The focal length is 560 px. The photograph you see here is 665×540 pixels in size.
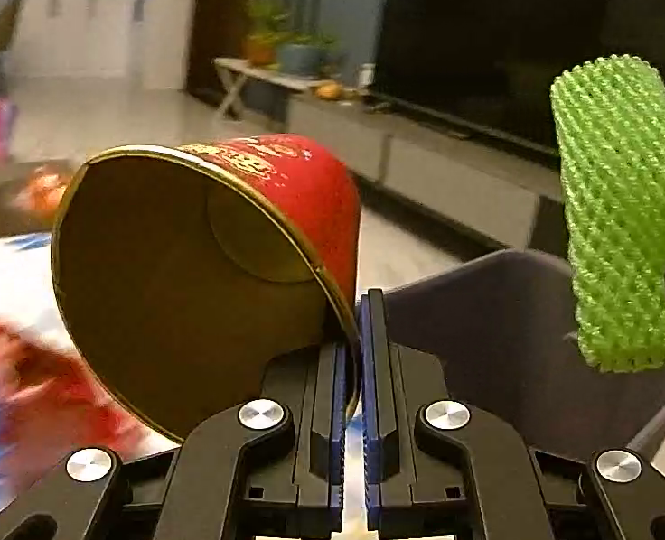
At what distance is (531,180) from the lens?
1.613 m

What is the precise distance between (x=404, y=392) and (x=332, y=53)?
2831mm

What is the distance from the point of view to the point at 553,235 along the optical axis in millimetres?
1493

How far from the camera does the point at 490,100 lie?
6.126ft

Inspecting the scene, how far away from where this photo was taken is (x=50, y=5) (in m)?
3.893

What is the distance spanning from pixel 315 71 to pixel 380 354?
269.8 cm

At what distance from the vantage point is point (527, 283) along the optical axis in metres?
0.502

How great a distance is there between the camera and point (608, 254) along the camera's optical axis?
193mm

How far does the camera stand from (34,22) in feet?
12.748

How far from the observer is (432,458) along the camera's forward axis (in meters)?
0.081

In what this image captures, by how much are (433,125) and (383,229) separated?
1.559ft

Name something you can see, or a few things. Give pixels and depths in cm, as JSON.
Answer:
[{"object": "red paper cup", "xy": [216, 266], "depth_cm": 16.6}, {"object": "sleeve", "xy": [632, 220], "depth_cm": 18.8}]

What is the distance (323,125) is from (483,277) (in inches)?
74.07

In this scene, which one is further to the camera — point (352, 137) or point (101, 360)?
point (352, 137)

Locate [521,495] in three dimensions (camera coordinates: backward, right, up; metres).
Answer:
(-0.067, 0.025, -0.031)

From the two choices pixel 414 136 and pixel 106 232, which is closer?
pixel 106 232

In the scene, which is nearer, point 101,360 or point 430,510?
point 430,510

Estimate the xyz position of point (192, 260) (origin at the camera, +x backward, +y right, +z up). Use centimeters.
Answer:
(-16.0, -4.1, 0.2)
